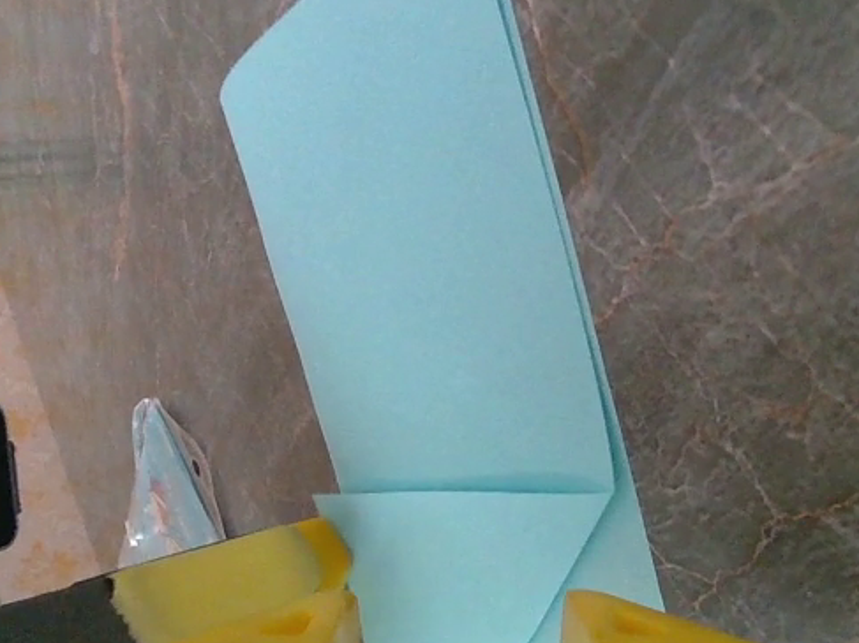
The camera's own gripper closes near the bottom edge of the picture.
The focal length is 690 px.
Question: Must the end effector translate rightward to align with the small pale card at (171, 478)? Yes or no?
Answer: no

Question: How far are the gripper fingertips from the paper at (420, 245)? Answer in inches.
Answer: 2.9 inches

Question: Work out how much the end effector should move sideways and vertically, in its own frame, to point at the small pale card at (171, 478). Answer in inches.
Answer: left by 5.1 inches / down by 4.2 inches

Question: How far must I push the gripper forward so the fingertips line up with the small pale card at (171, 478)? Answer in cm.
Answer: 18.5 centimetres

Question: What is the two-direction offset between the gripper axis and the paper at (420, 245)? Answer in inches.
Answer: left by 0.3 inches / up by 1.3 inches

